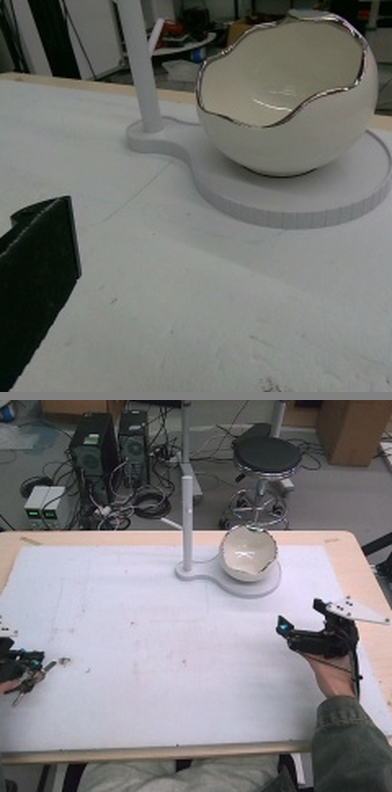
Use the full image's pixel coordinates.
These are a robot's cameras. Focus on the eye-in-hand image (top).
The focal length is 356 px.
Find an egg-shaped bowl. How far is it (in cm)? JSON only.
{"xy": [286, 92], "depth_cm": 30.2}
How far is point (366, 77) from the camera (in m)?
0.223
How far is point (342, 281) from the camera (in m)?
0.208
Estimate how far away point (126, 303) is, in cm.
21.1
